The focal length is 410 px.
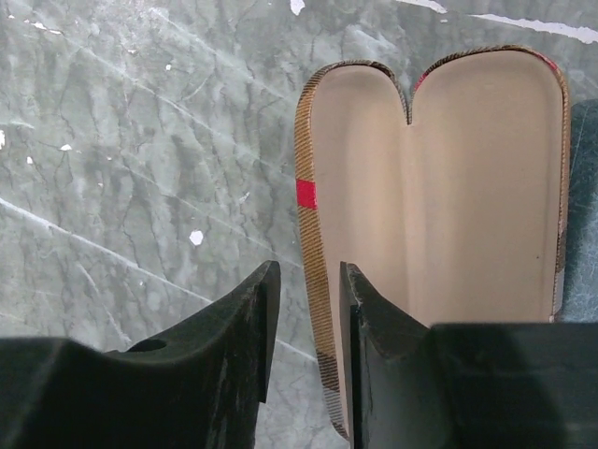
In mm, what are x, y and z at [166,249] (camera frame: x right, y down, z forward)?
(-63, 12, 197)

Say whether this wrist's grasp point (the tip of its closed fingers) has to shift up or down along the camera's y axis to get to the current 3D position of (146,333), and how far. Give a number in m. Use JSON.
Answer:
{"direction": "down", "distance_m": 0.037}

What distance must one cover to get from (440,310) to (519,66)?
10.6 centimetres

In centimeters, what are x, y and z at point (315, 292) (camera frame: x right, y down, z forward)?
(0.6, 2.5, 14.9)

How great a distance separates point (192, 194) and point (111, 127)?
0.045 metres

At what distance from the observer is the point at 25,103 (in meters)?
0.181

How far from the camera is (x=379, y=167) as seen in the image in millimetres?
166

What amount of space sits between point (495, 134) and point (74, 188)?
183 millimetres

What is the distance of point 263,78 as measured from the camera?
17.6 cm

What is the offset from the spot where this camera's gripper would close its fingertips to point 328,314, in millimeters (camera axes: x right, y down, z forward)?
(7, 15, 0)

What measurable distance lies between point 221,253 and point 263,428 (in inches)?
4.07

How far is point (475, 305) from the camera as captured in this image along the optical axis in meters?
0.172

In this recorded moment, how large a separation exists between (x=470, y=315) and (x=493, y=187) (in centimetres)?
5.8

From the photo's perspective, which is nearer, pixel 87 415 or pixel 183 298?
pixel 87 415

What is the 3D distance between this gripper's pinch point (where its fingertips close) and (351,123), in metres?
0.058

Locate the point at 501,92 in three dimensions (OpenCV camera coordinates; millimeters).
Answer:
(74, -48, 143)

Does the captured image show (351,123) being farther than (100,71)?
No

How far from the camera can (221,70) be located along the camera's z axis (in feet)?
0.576

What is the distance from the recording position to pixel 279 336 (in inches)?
8.21

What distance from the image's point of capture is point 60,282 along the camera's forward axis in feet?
0.664

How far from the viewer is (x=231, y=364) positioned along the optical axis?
0.073m

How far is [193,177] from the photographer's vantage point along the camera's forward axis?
0.616 feet

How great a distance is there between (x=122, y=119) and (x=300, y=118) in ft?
0.296

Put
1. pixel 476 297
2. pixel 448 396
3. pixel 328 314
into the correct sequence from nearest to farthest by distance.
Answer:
pixel 448 396
pixel 328 314
pixel 476 297

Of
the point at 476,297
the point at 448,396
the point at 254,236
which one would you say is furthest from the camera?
the point at 254,236

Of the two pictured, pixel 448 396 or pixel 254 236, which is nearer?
pixel 448 396

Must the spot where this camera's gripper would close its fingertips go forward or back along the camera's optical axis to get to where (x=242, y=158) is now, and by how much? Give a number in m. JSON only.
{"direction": "forward", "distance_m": 0.036}
